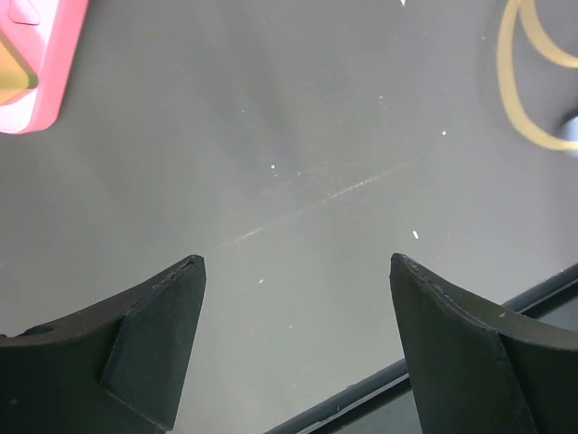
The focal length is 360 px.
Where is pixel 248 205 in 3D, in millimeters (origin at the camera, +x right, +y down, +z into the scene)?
(-31, -9, 277)

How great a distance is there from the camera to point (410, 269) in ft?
0.405

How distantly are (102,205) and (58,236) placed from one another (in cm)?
3.6

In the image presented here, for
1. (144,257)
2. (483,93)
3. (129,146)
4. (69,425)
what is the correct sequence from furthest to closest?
(483,93) > (144,257) > (129,146) > (69,425)

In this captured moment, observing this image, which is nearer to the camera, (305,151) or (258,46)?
(258,46)

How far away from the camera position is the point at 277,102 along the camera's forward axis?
10.36 inches

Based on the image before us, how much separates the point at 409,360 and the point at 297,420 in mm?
267

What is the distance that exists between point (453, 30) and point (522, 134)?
11.6cm

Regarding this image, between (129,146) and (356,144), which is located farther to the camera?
(356,144)

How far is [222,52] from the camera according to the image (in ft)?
0.808

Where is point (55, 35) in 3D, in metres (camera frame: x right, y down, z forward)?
(-0.124, -0.096, 0.191)

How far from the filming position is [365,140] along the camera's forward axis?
11.29 inches

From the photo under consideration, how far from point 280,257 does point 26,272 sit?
18.1 cm

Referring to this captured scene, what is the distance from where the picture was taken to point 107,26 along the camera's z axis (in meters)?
0.227

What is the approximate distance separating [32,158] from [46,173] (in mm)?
12

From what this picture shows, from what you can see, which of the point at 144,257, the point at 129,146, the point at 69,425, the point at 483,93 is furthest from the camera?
the point at 483,93

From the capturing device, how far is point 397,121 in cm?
28.9

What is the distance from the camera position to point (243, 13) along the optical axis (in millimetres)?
243

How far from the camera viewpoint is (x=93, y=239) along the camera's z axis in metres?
0.257

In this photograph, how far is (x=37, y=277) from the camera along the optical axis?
0.833 ft

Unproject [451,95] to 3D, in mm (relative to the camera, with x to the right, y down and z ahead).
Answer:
(134, -100, 295)

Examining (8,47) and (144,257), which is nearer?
(8,47)

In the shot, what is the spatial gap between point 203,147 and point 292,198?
0.077 metres
